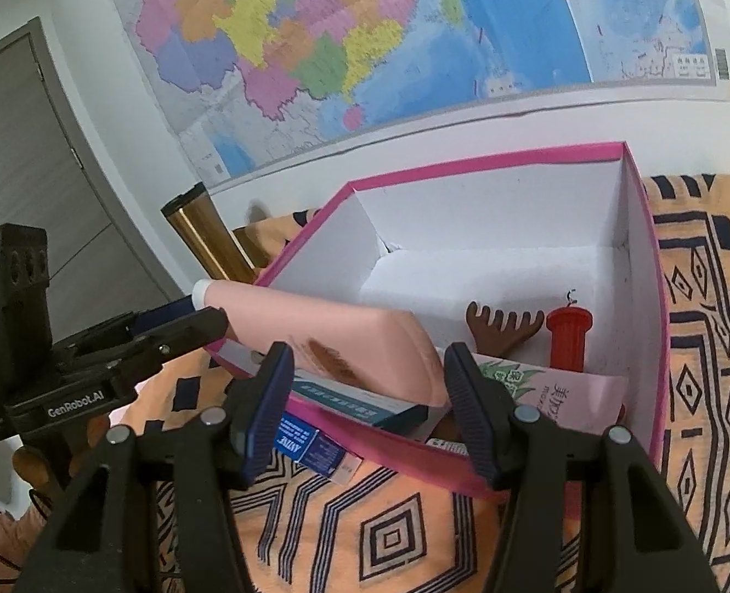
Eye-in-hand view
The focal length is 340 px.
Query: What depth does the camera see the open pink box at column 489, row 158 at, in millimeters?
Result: 259
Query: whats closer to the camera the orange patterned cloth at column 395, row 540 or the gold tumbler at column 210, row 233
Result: orange patterned cloth
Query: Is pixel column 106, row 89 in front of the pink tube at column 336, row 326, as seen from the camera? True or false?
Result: false
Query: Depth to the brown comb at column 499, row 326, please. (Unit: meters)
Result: 0.256
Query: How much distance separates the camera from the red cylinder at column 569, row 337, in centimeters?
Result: 19.7
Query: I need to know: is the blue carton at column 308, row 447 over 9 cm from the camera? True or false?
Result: true
